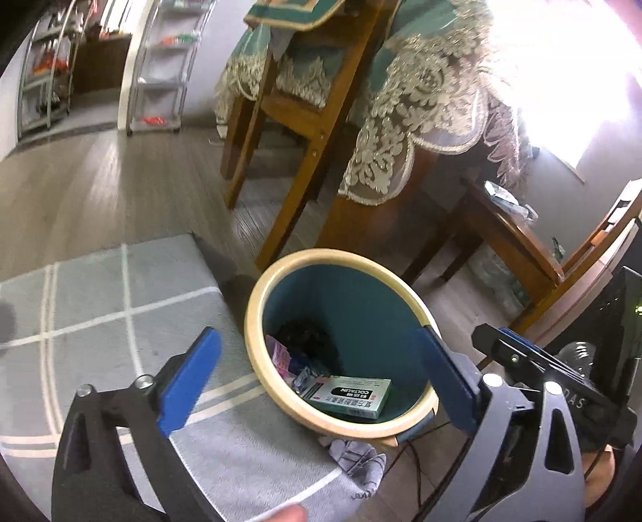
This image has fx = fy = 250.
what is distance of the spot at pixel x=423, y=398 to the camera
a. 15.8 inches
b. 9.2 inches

b

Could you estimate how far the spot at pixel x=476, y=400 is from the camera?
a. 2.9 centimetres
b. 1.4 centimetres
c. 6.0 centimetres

c

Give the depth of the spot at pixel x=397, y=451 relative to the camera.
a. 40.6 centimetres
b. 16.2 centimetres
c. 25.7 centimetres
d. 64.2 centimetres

a

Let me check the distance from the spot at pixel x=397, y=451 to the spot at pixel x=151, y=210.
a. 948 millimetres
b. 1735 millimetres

a

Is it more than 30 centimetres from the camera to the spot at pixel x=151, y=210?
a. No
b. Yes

b

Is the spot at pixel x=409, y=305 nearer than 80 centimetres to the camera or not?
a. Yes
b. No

a

